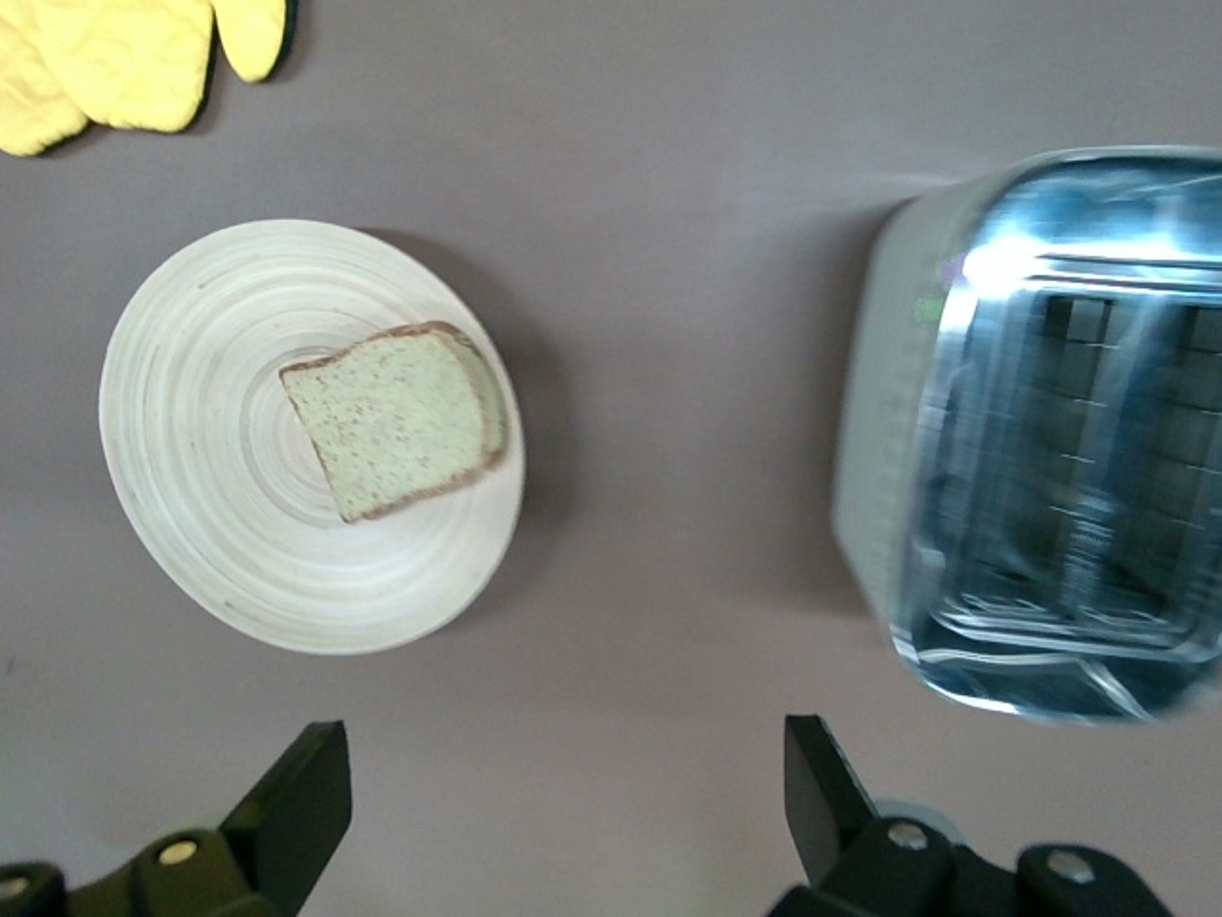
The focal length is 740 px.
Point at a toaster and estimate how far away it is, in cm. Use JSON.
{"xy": [1028, 501], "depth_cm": 32.7}
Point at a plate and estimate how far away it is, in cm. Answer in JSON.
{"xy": [214, 467], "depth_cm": 54.2}
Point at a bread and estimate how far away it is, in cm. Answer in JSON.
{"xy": [401, 411], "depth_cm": 48.9}
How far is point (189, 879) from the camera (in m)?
0.098
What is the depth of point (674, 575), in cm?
53.6
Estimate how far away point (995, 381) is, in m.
0.311
